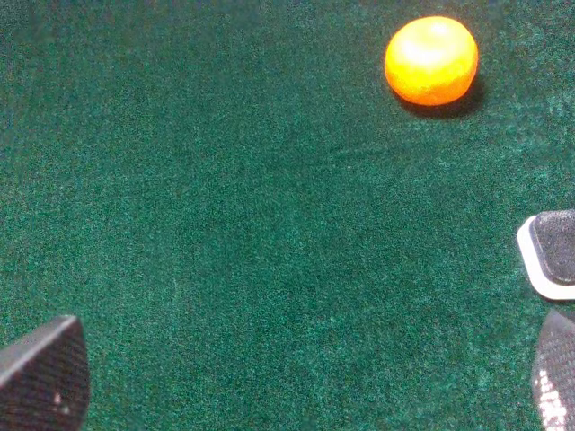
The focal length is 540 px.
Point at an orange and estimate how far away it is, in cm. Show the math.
Position in the image: (432, 56)
Endpoints: (384, 61), (478, 61)
Span in the image = 478 - 384 = 94 px
Actual span: about 7.5 cm
Distance from the camera = focal length * actual span / span in the image = 540 * 7.5 / 94 = 43.1 cm
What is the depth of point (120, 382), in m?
0.363
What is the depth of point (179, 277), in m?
0.404
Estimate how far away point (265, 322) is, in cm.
38.3
